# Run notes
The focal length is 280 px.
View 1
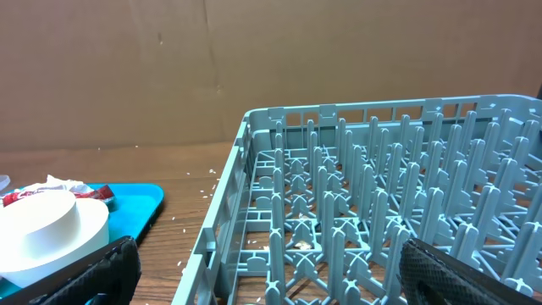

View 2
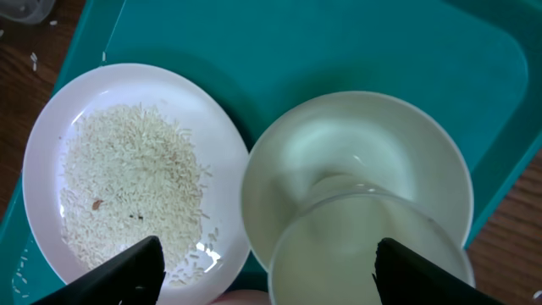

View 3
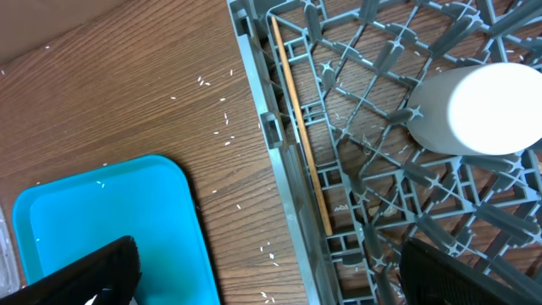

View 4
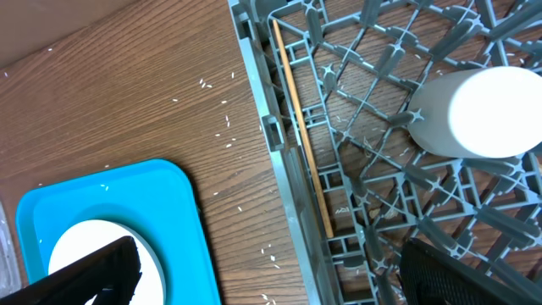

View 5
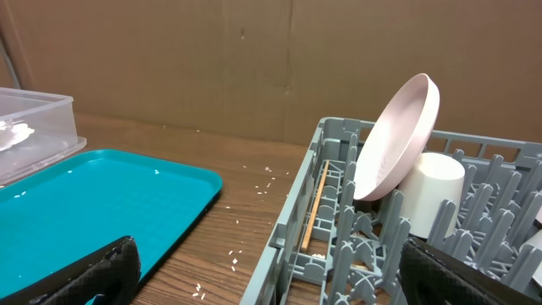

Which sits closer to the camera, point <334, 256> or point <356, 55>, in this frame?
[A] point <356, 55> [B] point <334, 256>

B

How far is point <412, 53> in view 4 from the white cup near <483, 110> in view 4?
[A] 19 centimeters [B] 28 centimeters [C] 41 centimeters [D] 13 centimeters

D

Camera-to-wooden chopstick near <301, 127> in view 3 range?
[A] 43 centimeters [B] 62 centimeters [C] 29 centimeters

C

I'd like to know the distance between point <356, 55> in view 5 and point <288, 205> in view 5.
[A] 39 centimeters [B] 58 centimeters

A

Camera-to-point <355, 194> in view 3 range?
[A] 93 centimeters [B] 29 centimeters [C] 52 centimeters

B

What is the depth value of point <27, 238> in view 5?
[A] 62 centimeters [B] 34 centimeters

B

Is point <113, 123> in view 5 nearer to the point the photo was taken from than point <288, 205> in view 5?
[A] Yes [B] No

B

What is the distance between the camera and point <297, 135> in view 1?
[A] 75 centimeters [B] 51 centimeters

B

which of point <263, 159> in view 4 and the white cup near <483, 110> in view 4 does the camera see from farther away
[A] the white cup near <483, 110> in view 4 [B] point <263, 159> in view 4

B

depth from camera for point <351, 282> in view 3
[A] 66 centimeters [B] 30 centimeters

B

